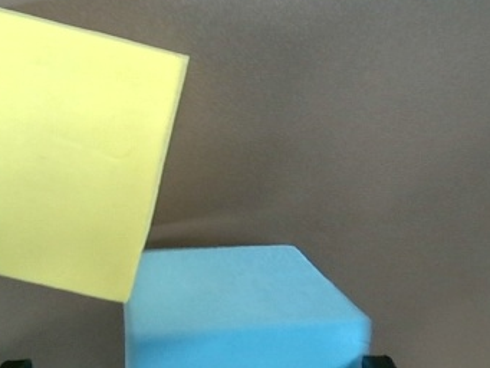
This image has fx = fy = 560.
Prompt: If someone at the camera is told to take the rightmost of the two, which do they pick, the blue block @ (246, 345) or the pale yellow block @ (28, 125)?
Response: The blue block

Prompt: Reading the image from its left edge, does the pale yellow block @ (28, 125) come later than the blue block @ (246, 345)?
Response: No

Prompt: Which side of the photo, top or bottom, should a crop start from so that the pale yellow block @ (28, 125) disappears before the blue block @ (246, 345)?
Response: Top

